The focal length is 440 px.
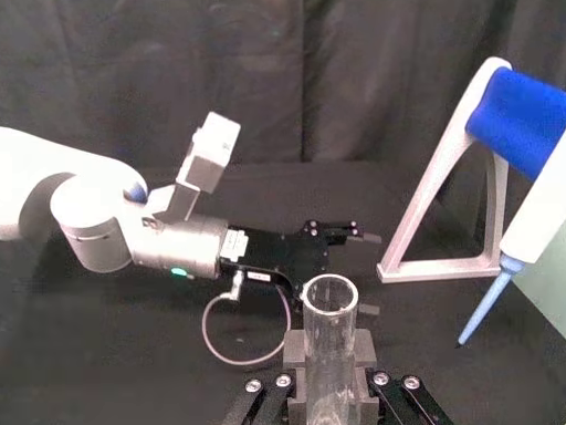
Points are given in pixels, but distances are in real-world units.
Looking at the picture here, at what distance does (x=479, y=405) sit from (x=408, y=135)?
1.788ft

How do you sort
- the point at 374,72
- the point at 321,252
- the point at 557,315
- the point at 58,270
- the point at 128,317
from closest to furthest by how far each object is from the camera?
the point at 321,252, the point at 128,317, the point at 58,270, the point at 374,72, the point at 557,315

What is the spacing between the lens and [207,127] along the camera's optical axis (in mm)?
297

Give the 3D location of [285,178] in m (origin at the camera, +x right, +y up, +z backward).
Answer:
(0.006, 0.061, -0.788)

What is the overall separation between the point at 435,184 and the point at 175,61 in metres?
0.472

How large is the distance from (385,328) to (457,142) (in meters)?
0.220

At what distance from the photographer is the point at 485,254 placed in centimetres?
56.6

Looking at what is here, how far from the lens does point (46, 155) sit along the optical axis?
0.413 meters

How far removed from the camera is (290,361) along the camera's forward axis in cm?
14.5

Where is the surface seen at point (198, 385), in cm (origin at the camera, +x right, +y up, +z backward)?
(-8.0, -16.4, -41.4)

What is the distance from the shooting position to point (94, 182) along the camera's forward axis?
1.287 ft

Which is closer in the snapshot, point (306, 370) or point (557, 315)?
point (306, 370)

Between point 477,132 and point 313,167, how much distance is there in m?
0.420

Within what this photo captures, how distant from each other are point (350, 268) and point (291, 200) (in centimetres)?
19.3

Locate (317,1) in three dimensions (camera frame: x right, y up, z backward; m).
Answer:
(0.057, 0.344, -0.703)

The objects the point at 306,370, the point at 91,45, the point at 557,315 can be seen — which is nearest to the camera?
the point at 306,370

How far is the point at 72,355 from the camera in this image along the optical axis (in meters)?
0.438

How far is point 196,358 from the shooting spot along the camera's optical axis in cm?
44.1

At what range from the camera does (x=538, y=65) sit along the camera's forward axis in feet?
2.462

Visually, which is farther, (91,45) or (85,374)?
(91,45)

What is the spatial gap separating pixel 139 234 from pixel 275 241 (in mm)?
122

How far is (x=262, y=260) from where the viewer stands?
0.397 meters
